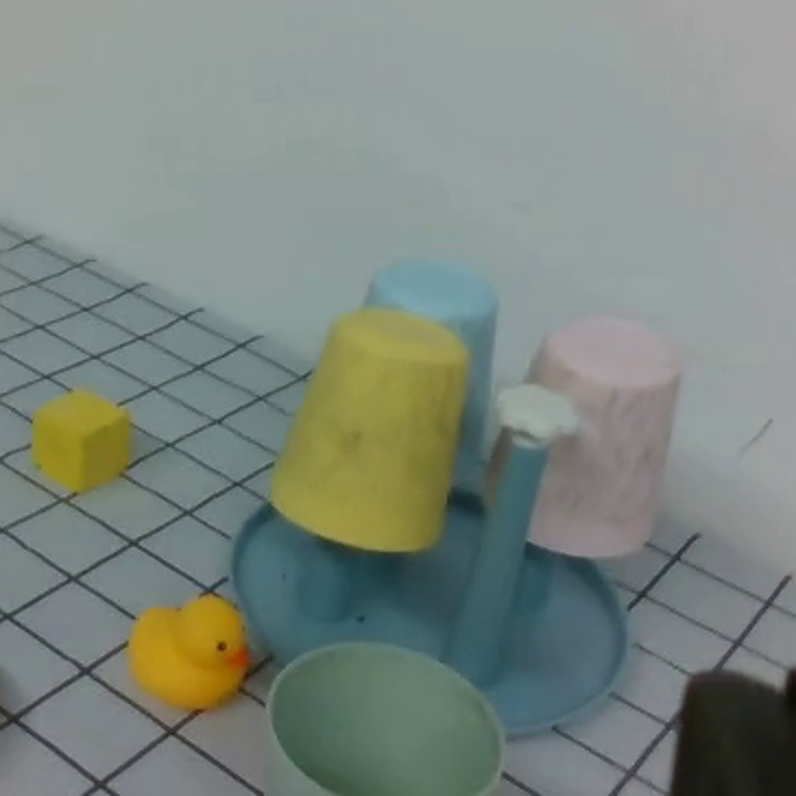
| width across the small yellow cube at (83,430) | 0.044 metres |
